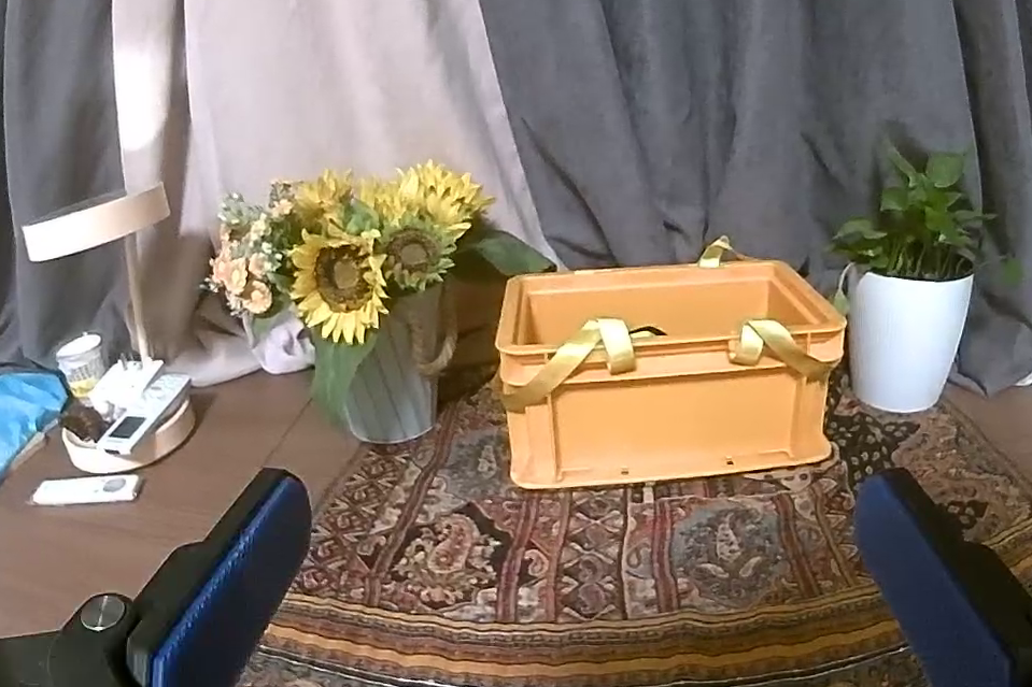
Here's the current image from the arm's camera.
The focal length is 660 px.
Between the patterned rug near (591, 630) and the white pot, the greater distance from the camera belongs to the white pot.
In reality, the orange plastic crate is 29.2 centimetres wide.
The estimated depth of the orange plastic crate from the camera is 55.1 centimetres.
The estimated depth of the lamp from the camera is 52.8 centimetres.
